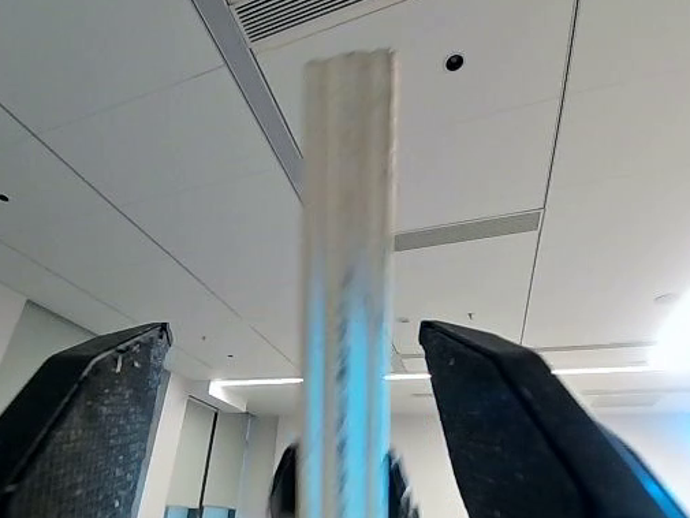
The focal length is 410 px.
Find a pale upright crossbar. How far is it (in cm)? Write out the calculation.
Location: (350, 293)
Opposite edges: (302, 323), (389, 325)
Size in pixels = √((389 − 302)² + (325 − 323)²) = 87 px
Physical size ≈ 2.0 cm
Depth = focal length × physical size ÷ size in pixels = 410 × 2.0 ÷ 87 = 9.4 cm
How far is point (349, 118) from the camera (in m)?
0.095
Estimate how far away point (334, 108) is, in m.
0.097
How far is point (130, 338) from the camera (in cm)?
8.4
